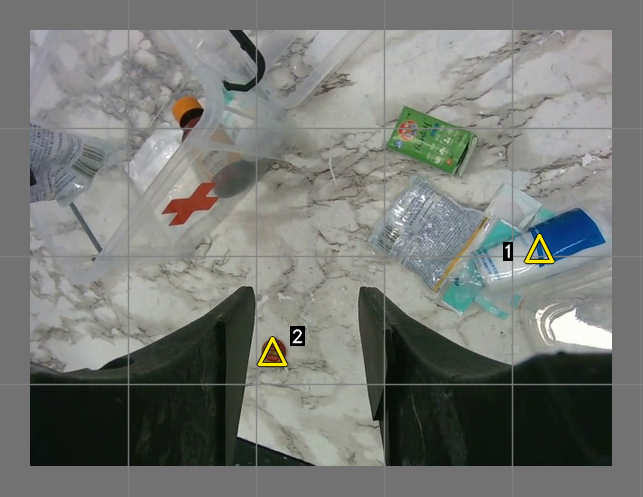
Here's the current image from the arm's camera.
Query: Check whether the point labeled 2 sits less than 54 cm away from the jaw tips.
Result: yes
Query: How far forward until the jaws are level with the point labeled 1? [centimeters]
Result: 6.6
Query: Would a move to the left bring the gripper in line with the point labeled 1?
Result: no
